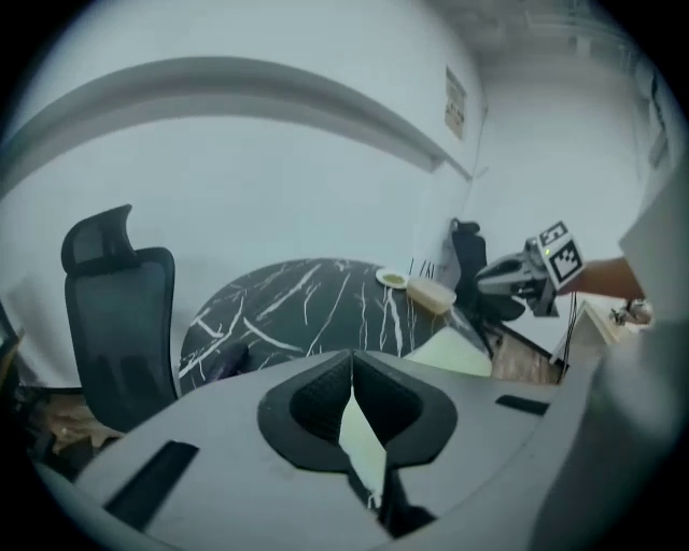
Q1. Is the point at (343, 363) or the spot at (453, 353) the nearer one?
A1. the point at (343, 363)

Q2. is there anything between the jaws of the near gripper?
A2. yes, a thin, pale, flat piece of something is between its jaws.

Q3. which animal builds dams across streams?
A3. the beaver

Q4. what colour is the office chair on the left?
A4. black

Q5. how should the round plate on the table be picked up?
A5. gently by the rim, kept level

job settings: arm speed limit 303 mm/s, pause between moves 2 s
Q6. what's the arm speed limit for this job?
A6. 303 mm/s

